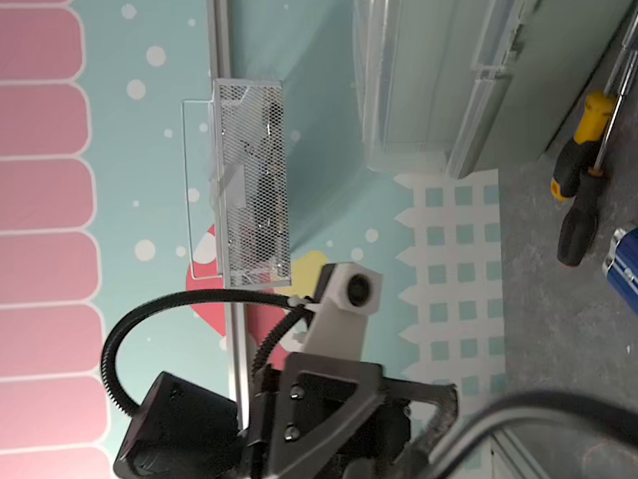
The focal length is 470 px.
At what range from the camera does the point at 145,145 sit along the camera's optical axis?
0.78 m

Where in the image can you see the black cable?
(556, 407)

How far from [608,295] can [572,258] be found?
0.05 m

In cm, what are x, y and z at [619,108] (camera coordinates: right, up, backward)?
(26.2, 10.6, -37.3)

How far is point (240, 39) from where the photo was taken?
2.490 ft

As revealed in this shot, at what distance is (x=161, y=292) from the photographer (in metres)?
0.79

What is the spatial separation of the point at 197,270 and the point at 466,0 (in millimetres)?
570

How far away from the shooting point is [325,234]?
0.77 metres

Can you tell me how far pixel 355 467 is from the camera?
3.53 inches

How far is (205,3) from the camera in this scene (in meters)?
0.76

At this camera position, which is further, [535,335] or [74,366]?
[74,366]

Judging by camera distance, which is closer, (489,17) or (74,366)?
(489,17)

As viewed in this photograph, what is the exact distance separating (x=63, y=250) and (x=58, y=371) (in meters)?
0.18

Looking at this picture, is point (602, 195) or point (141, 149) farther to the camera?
point (141, 149)

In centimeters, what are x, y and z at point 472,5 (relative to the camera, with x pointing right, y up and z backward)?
(12.2, 17.2, -35.3)

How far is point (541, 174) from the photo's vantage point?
0.54 metres

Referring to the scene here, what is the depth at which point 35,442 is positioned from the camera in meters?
0.81

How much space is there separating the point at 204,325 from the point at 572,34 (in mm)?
637
